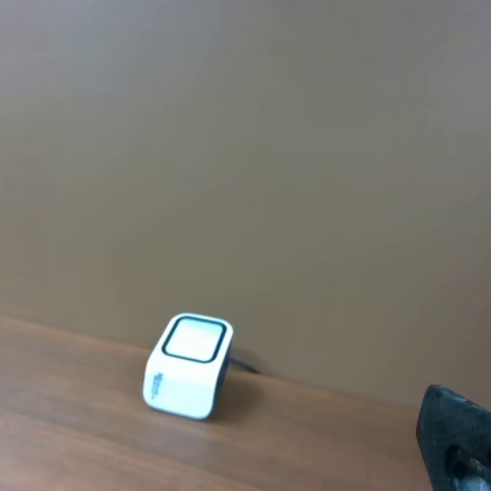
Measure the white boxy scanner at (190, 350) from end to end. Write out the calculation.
Actual size ≈ 13.3 cm
Edge pixels: (174, 414), (199, 316)
Apparent size = √((199 - 174)² + (414 - 316)²) = 101 px
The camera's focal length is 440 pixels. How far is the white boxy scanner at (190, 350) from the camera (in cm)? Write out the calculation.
Depth = focal length × actual size / apparent size = 440 × 13.3 / 101 = 57.9 cm
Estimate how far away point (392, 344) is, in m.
0.597
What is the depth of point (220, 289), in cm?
65.7
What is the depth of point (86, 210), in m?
0.702
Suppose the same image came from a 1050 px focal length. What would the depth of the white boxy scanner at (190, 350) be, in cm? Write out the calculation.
Depth = focal length × actual size / apparent size = 1050 × 13.3 / 101 = 138.3 cm
